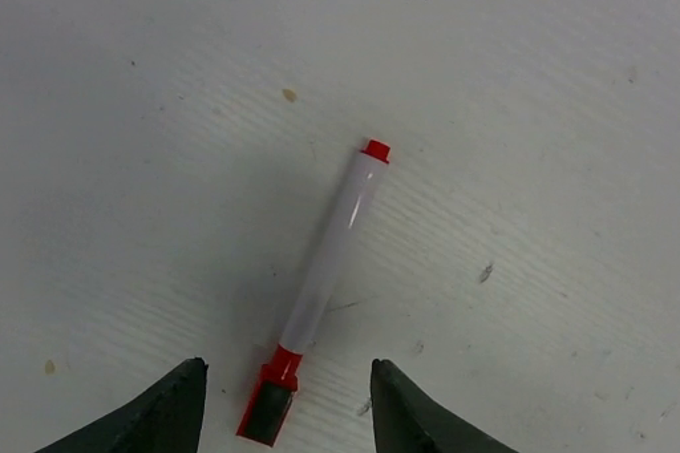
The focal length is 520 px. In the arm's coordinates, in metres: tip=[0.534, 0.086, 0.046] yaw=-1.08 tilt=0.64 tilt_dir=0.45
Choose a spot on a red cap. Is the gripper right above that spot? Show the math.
Red cap: at (268, 411)
Spot straight below the gripper: (296, 338)
Offset right in the image: about -0.010 m
Offset up in the image: about -0.025 m
Image right, in the arm's axes = (cos(yaw), sin(yaw)) = (cos(-1.08), sin(-1.08)) = (0.471, -0.882)
Image up, in the arm's axes = (-sin(yaw), cos(yaw)) = (0.882, 0.471)
Move = offset right * image right + offset up * image up = -0.010 * (0.471, -0.882) + (-0.025) * (0.882, 0.471) = (-0.027, -0.003) m
Goal = tip + move = (0.534, 0.086) + (-0.027, -0.003) = (0.507, 0.083) m
Length of the move = sqrt((-0.027)^2 + (-0.003)^2) = 0.027 m
Lined up (within 0.02 m)? 0.027 >= 0.02, so no
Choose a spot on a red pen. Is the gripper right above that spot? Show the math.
Red pen: at (327, 254)
Spot straight below the gripper: (296, 338)
Offset right in the image: about 0.010 m
Offset up in the image: about 0.029 m
Image right, in the arm's axes = (cos(yaw), sin(yaw)) = (cos(-1.08), sin(-1.08)) = (0.471, -0.882)
Image up, in the arm's axes = (-sin(yaw), cos(yaw)) = (0.882, 0.471)
Move = offset right * image right + offset up * image up = 0.010 * (0.471, -0.882) + 0.029 * (0.882, 0.471) = (0.030, 0.005) m
Goal = tip + move = (0.534, 0.086) + (0.030, 0.005) = (0.564, 0.091) m
Length of the move = sqrt(0.030^2 + 0.005^2) = 0.030 m
Lined up (within 0.02 m)? 0.030 >= 0.02, so no
